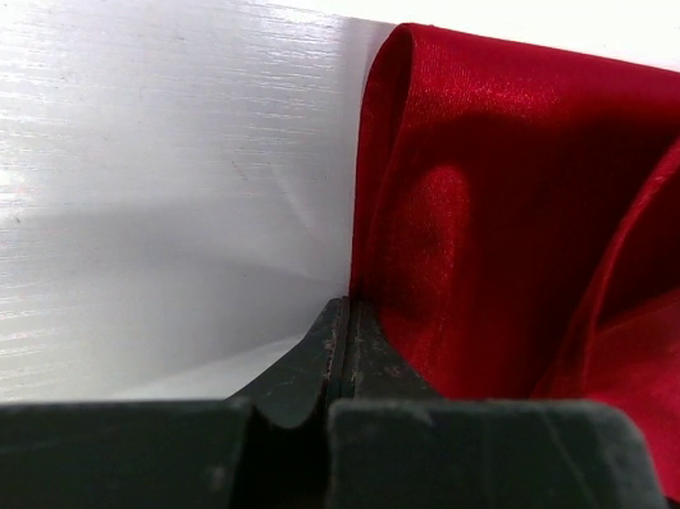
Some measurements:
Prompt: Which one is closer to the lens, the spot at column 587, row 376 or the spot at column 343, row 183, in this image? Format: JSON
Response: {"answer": "spot at column 343, row 183"}

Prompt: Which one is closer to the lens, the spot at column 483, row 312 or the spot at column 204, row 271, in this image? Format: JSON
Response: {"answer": "spot at column 204, row 271"}

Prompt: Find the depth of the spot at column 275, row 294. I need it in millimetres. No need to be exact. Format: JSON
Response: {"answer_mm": 139}

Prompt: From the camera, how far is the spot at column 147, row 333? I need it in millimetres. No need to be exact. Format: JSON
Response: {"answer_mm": 131}

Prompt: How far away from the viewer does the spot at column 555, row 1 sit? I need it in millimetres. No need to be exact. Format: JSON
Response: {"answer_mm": 127}

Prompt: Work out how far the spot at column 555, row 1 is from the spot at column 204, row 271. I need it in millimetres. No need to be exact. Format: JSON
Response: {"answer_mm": 115}

